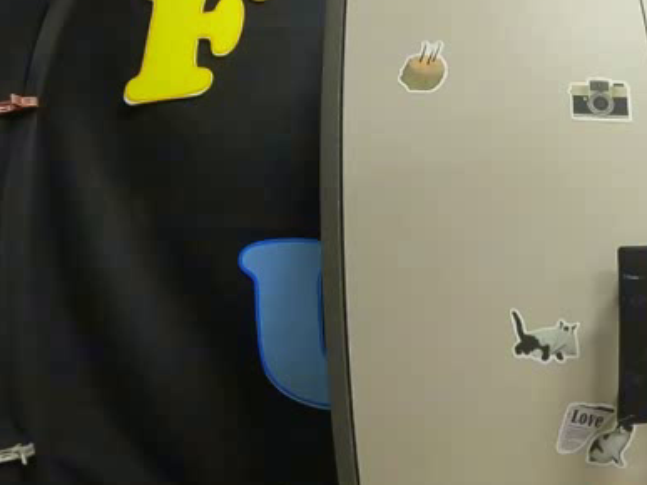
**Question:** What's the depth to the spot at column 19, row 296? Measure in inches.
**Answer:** Its depth is about 35.4 inches.

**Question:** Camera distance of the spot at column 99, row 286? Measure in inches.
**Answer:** Roughly 35.8 inches.

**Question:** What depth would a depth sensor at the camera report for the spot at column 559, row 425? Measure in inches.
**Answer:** The camera is 14.4 inches from the spot at column 559, row 425.

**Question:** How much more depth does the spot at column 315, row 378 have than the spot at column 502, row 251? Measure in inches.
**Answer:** The spot at column 315, row 378 is 17.9 inches farther back.

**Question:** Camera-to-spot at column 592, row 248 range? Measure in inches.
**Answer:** 14.4 inches, roughly.

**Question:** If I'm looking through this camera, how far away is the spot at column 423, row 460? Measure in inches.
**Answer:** That's 15.7 inches.

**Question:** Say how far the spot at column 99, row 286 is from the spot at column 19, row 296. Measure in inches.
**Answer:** About 7.1 inches.

